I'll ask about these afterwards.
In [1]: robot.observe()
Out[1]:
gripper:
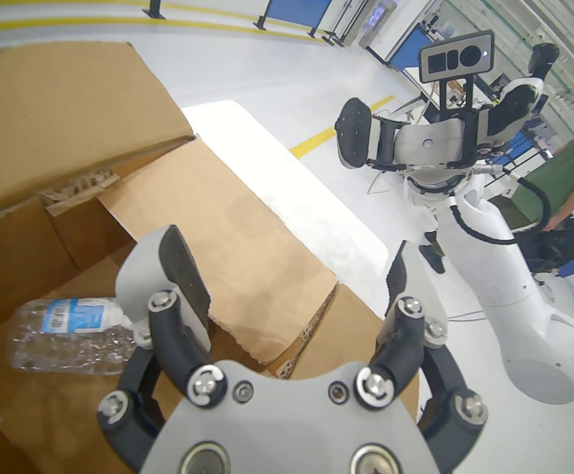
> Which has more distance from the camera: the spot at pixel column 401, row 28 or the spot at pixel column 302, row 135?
the spot at pixel column 401, row 28
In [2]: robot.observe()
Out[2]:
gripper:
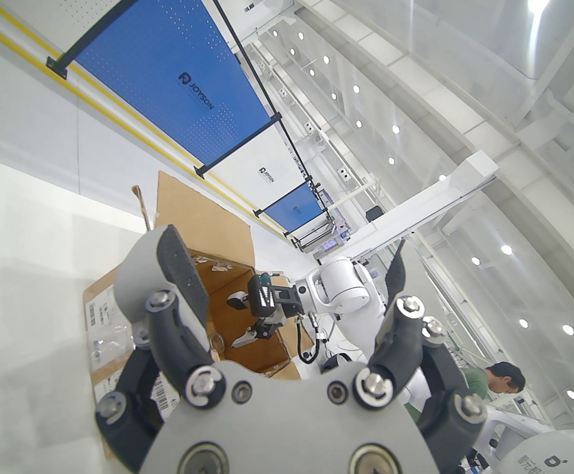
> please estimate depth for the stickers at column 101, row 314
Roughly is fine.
0.3 metres
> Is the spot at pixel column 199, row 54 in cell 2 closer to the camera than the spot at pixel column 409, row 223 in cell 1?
yes
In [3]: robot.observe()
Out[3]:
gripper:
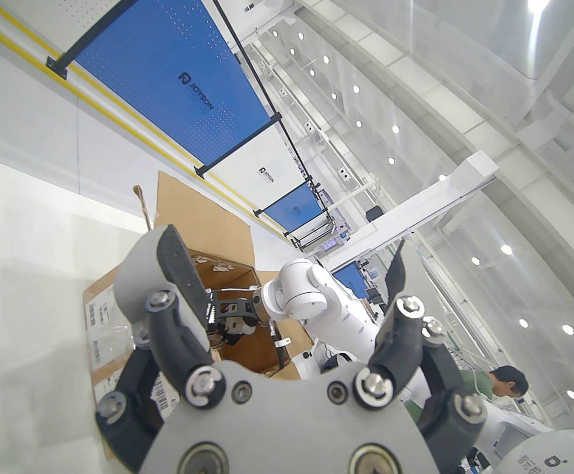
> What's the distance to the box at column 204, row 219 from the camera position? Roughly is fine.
0.4 metres
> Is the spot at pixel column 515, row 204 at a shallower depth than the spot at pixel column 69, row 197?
no
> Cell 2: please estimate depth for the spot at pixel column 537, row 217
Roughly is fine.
3.8 metres
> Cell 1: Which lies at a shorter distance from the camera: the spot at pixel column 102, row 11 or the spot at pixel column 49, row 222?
the spot at pixel column 49, row 222
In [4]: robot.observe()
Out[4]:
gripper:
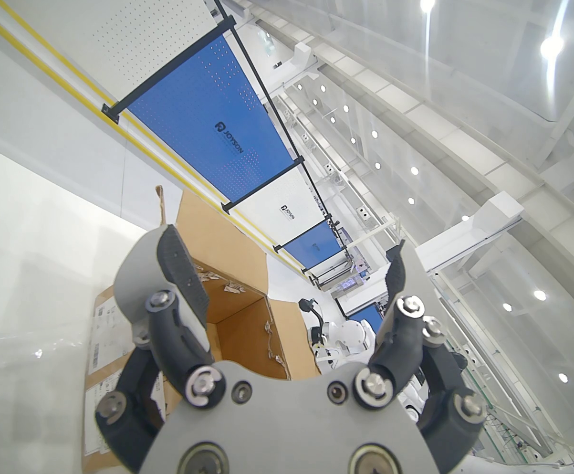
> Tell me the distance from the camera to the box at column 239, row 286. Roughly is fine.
0.5 metres
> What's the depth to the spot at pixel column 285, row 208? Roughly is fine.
3.2 metres
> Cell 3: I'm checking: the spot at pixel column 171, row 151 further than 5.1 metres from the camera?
no
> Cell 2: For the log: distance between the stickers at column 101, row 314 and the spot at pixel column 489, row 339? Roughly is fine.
8.0 metres
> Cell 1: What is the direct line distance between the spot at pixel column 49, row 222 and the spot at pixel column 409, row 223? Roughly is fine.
2.3 metres
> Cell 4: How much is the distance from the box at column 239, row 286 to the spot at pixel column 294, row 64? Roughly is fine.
8.2 metres
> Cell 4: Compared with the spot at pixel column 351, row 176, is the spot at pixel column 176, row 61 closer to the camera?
yes
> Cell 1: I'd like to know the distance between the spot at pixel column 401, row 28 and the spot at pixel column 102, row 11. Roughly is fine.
4.6 metres
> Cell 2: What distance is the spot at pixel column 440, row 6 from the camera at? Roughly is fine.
3.8 metres
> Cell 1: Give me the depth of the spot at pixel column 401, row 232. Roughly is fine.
1.9 metres
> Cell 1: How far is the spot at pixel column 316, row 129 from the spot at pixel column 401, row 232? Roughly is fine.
1.2 metres
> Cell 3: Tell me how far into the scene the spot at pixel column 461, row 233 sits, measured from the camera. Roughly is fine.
5.8 metres
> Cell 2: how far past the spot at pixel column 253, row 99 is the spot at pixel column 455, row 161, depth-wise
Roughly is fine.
2.8 metres
